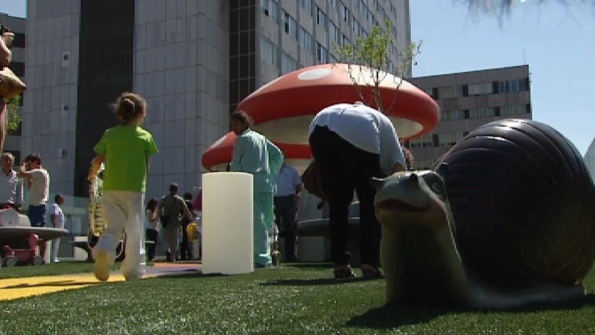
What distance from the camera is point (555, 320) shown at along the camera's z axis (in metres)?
2.71

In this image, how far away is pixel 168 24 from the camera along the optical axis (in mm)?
36781

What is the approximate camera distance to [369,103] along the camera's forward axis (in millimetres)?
12812

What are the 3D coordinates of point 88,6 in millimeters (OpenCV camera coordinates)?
(-12880, -9942, 39219)

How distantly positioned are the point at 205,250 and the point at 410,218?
4282 millimetres

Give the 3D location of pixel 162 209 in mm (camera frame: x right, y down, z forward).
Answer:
(-2829, 882, 13320)

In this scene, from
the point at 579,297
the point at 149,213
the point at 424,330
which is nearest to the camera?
the point at 424,330

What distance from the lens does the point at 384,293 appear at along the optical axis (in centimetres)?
383

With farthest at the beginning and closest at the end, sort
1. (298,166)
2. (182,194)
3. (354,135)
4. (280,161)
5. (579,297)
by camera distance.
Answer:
1. (182,194)
2. (298,166)
3. (280,161)
4. (354,135)
5. (579,297)

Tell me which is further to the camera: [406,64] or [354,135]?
[406,64]

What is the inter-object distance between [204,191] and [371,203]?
7.23 ft

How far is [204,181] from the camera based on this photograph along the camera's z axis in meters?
6.69

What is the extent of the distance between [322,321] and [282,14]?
131 ft

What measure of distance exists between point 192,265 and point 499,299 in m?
6.98

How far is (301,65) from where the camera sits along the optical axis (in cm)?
4366

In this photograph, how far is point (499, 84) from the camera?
7588 centimetres

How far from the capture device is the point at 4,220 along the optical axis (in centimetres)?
1070

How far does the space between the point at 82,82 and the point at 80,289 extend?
118ft

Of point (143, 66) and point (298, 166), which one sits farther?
point (143, 66)

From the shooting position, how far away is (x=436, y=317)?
109 inches

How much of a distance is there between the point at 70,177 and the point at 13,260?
29.0 metres

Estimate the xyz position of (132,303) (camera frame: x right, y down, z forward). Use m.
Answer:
(-0.94, 0.78, 3.63)

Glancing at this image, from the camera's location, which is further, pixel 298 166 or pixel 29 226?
pixel 298 166
